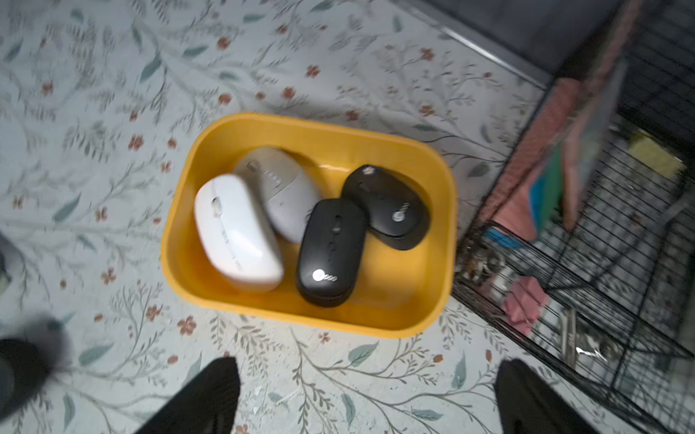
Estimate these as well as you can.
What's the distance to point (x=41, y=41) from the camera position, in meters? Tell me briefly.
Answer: From the viewpoint of this photo, point (x=41, y=41) is 0.389 m away.
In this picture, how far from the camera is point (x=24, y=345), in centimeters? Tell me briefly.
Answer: In this image, the depth of point (x=24, y=345) is roughly 29.6 cm.
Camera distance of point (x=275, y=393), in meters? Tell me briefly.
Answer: From the viewpoint of this photo, point (x=275, y=393) is 0.307 m away.
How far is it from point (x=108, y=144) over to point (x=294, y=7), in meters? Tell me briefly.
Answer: distance from point (x=108, y=144) to point (x=294, y=7) is roughly 0.265 m
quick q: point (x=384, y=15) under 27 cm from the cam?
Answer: no
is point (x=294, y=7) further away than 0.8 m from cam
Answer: no
